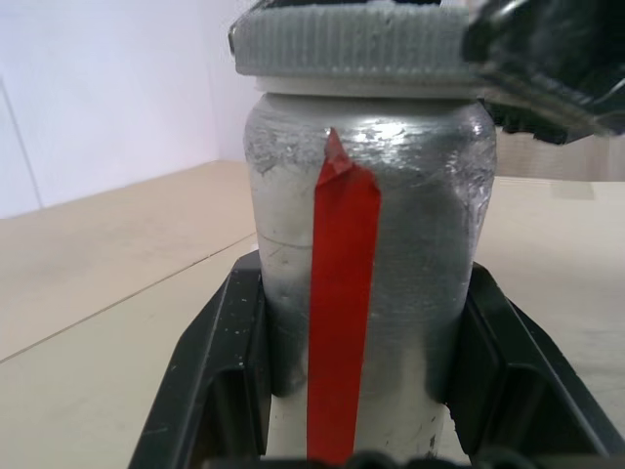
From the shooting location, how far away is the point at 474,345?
0.217 ft

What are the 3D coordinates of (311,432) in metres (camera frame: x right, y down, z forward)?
(0.000, 0.038, 0.074)

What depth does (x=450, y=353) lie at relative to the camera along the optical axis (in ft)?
0.235

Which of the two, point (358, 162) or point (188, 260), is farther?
point (188, 260)

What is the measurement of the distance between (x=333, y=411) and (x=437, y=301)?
29 millimetres

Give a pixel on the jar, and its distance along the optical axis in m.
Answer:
(366, 284), 0.060 m

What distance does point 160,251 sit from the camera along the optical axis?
39.5 cm

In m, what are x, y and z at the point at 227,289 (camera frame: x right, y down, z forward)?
(-0.016, 0.010, 0.072)

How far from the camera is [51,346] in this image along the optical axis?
0.829ft

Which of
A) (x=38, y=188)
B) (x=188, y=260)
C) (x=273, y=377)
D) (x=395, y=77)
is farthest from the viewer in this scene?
(x=38, y=188)

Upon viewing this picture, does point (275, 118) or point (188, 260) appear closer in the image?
point (275, 118)

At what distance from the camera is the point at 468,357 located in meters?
0.069

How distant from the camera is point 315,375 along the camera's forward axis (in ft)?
0.223

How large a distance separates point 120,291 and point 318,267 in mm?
307

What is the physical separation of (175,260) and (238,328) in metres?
0.332

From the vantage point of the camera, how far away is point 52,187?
0.598m

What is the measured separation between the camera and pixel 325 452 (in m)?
0.075
